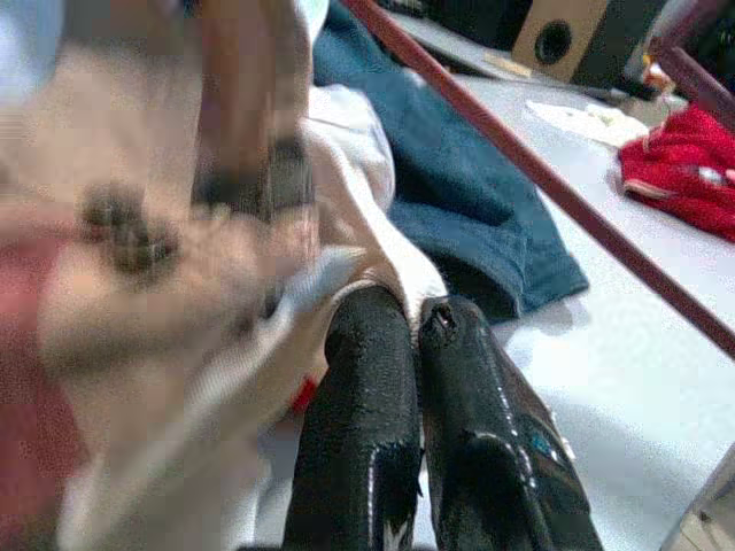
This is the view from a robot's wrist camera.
Query: Tell me the distance between the camera and the point at (459, 154). Answer in a sentence.
Result: Relative to the camera, the point at (459, 154) sits at a depth of 32.4 centimeters.
Query: How far does the point at (463, 303) lie from the point of view of this shot? Answer in a sentence.
Result: From the viewpoint of this photo, the point at (463, 303) is 8.4 centimeters away.
Query: Determine the additional camera distance of the point at (681, 433) over the point at (562, 455). Answer in a sentence.
Result: The point at (681, 433) is more remote from the camera than the point at (562, 455) by 20.9 centimeters.
